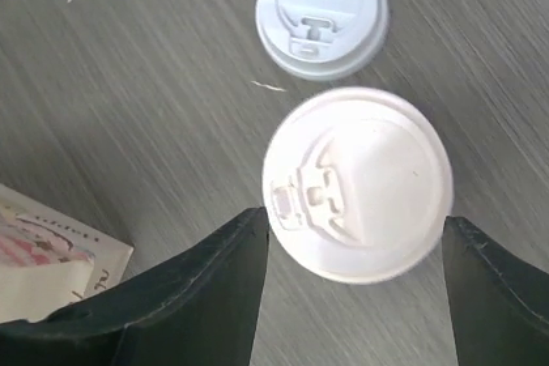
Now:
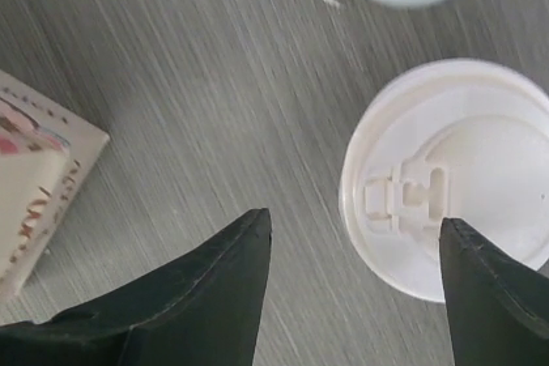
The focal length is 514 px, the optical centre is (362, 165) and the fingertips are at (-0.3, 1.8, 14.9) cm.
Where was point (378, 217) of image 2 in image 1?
[287, 217]
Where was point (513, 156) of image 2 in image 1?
[381, 147]
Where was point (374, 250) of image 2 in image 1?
[295, 246]
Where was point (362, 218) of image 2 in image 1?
[279, 222]
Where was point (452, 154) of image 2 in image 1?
[335, 157]
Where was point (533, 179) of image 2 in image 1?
[403, 161]
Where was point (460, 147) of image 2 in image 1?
[339, 149]
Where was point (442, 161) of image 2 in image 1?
[329, 164]
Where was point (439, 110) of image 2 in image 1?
[316, 126]
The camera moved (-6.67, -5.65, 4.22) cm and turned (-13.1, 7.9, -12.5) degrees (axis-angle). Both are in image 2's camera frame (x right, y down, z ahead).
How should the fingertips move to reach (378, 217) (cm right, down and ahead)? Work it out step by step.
Match in image 1: (287, 217)
Lens distortion: small
Without the rotation = (287, 217) rotated by (13.1, -7.9, 12.5) degrees = (215, 73)
Parallax in x = 215 − 378 = -163 px
Pixels from centre = 215 − 362 = -147 px
Depth = (focal length × move right − pixels from centre × move ahead) / parallax = (514 × (-6.67) − (-147) × 4.22) / (-163) = (-3428.38 − (-620.34)) / (-163) = -2808.04 / (-163) = 17.2 cm
Right of the camera = (x − centre x) × depth / focal length = (378 − 362) × 17.2 / 514 = 0.5 cm
Down from the camera = (y − centre y) × depth / focal length = (217 − 165) × 17.2 / 514 = 1.7 cm
From the fingertips = (right, down, depth) − fingertips = (0.5, 1.7, 17.2) − (-0.3, 1.8, 14.9) = (0.8, -0.1, 2.3) cm
Would closing now pinch that exact spot? maybe
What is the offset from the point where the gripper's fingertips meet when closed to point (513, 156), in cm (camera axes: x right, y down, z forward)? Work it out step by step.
Match in image 1: (381, 147)
Lens distortion: small
Without the rotation = (381, 147) rotated by (13.1, -7.9, 12.5) degrees = (326, 24)
Parallax in x = 326 − 513 = -187 px
Pixels from centre = 326 − 362 = -36 px
Depth = (focal length × move right − pixels from centre × move ahead) / parallax = (514 × (-6.67) − (-36) × 4.22) / (-187) = (-3428.38 − (-151.92)) / (-187) = -3276.46 / (-187) = 17.5 cm
Right of the camera = (x − centre x) × depth / focal length = (513 − 362) × 17.5 / 514 = 5.1 cm
Down from the camera = (y − centre y) × depth / focal length = (156 − 165) × 17.5 / 514 = -0.3 cm
From the fingertips = (right, down, depth) − fingertips = (5.1, -0.3, 17.5) − (-0.3, 1.8, 14.9) = (5.4, -2.1, 2.6) cm
Would closing now pinch that exact spot? no
